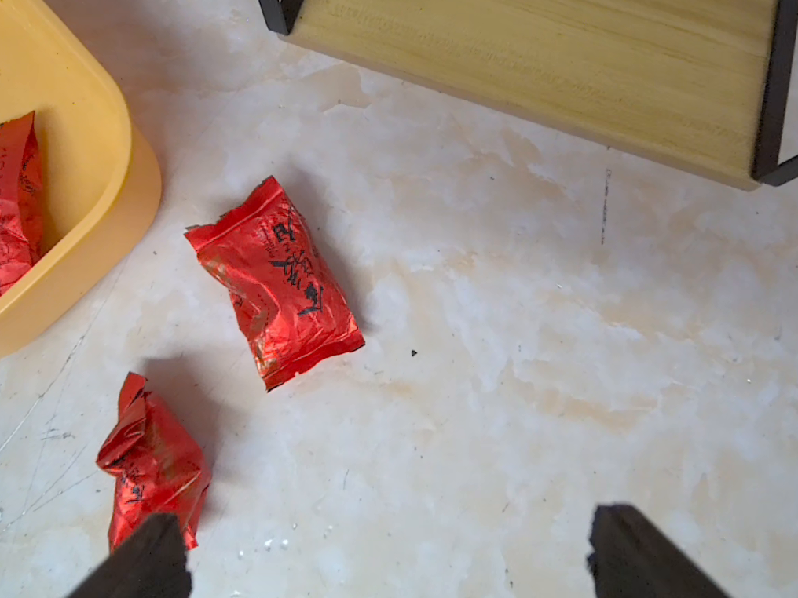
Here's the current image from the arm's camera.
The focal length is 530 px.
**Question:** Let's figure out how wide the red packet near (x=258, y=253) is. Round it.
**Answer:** 5 cm

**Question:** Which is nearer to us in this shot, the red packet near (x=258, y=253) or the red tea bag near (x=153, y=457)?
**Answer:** the red tea bag

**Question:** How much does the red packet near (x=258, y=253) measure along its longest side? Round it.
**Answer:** 9 cm

